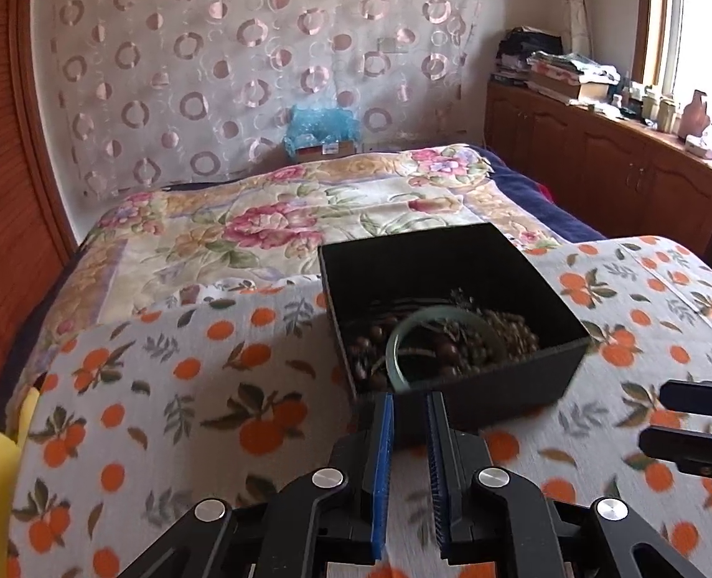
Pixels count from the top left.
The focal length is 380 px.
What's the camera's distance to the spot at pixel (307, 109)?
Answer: about 185.0 cm
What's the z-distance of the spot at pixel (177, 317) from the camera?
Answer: about 29.1 cm
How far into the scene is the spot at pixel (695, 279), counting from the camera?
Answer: about 28.7 cm
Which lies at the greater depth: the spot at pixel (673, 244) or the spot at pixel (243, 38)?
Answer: the spot at pixel (243, 38)
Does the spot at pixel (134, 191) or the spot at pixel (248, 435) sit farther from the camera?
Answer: the spot at pixel (134, 191)
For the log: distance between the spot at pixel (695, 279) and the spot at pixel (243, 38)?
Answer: about 196.6 cm
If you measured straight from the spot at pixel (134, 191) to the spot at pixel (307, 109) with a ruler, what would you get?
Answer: about 103.2 cm
